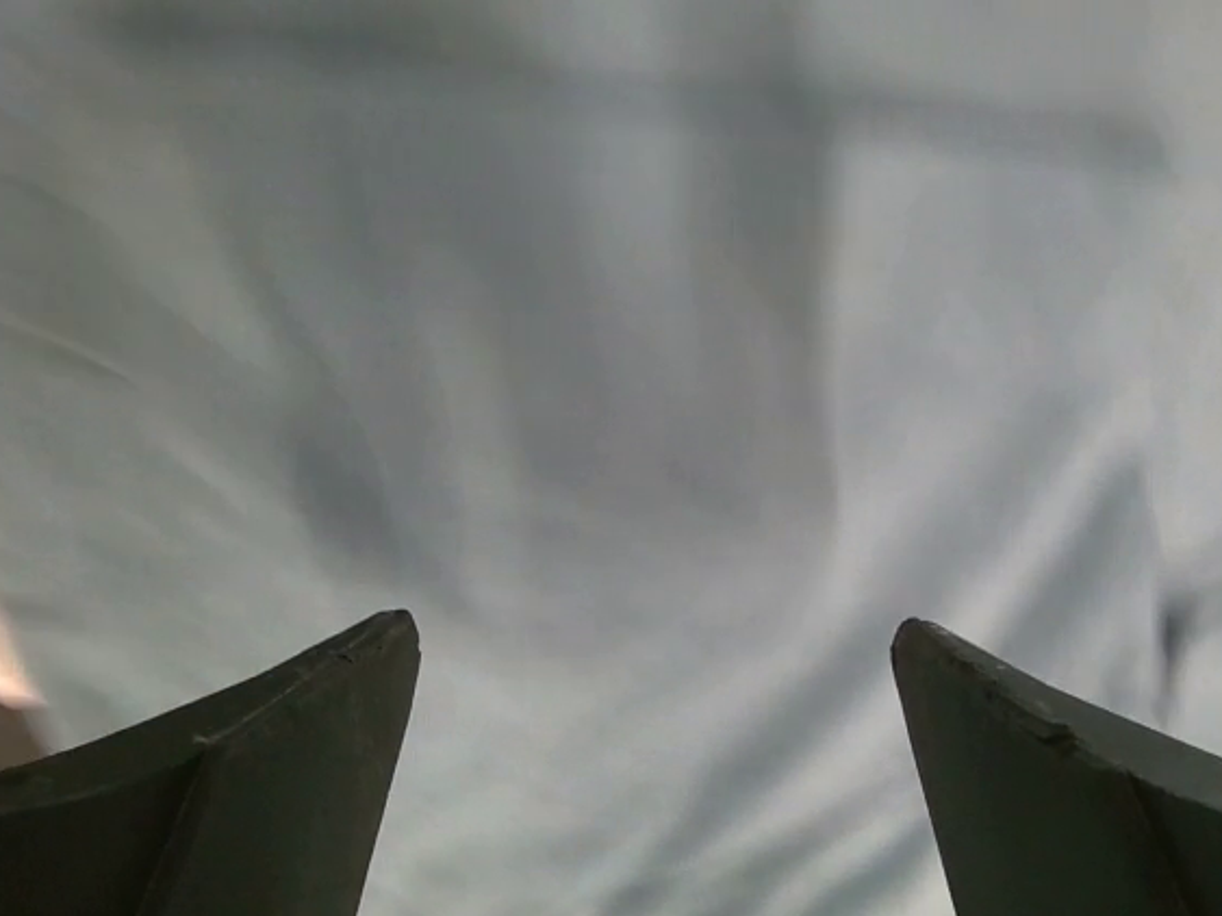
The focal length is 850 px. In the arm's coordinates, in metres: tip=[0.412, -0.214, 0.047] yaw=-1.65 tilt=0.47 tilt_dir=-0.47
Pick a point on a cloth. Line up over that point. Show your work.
Cloth: at (671, 346)
Going straight down, the gripper lands at: (630, 560)
Gap right in the image ≈ 0.007 m
Gap up in the image ≈ 0.045 m
Image right, in the arm's axes = (cos(yaw), sin(yaw)) = (cos(-1.65), sin(-1.65)) = (-0.079, -0.997)
Image up, in the arm's axes = (-sin(yaw), cos(yaw)) = (0.997, -0.079)
Move = gap right × image right + gap up × image up = 0.007 × (-0.079, -0.997) + 0.045 × (0.997, -0.079) = (0.044, -0.011) m
New position = tip + move = (0.412, -0.214) + (0.044, -0.011) = (0.456, -0.225) m
Length of the move = √(0.044² + (-0.011)²) = 0.045 m
Lined up before moving (within 0.02 m)? 0.045 ≥ 0.02, so no
